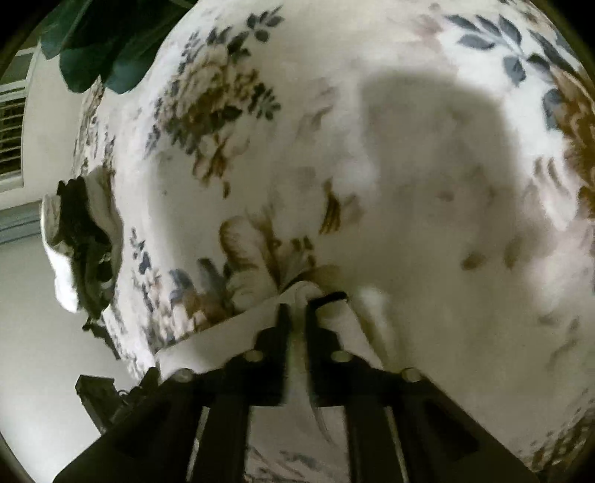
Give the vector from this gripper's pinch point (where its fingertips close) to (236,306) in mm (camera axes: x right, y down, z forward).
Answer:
(-58, 16, 89)

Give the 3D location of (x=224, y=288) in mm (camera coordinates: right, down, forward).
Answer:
(-69, 35, 223)

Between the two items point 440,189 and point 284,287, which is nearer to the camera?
point 440,189

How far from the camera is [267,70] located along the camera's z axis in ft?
0.50

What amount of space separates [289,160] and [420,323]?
5.79 inches

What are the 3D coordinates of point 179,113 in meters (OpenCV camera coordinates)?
(-0.146, -0.178, 0.226)

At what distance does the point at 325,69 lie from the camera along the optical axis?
12.9 cm

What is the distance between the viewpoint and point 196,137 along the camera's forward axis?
214 mm

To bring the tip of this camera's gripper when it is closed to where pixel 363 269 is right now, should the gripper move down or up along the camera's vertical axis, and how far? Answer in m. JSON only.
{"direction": "up", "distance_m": 0.026}

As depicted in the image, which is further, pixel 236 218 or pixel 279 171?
pixel 236 218

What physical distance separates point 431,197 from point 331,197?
0.217ft

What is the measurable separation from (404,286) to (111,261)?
545 millimetres

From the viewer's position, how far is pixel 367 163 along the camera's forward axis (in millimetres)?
132

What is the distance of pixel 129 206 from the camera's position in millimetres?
332

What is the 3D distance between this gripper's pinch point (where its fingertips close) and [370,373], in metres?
0.07

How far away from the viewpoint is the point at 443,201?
0.368 ft

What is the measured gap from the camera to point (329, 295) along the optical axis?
15.6cm

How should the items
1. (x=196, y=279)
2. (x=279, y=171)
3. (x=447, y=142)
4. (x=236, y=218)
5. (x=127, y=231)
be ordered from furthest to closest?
(x=127, y=231) → (x=196, y=279) → (x=236, y=218) → (x=279, y=171) → (x=447, y=142)

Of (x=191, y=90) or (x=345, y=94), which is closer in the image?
(x=345, y=94)

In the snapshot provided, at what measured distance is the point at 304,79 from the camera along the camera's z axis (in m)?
0.14

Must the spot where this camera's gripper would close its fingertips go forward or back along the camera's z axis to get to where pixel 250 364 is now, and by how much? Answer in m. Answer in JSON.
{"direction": "back", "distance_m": 0.053}

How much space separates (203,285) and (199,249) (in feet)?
0.13

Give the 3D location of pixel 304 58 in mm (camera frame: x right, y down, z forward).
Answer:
(8, -156, 134)

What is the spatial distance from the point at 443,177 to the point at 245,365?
0.14 meters

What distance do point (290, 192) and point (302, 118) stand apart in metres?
0.06

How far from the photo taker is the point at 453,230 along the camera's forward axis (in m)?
0.11

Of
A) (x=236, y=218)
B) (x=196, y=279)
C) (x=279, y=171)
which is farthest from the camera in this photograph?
(x=196, y=279)
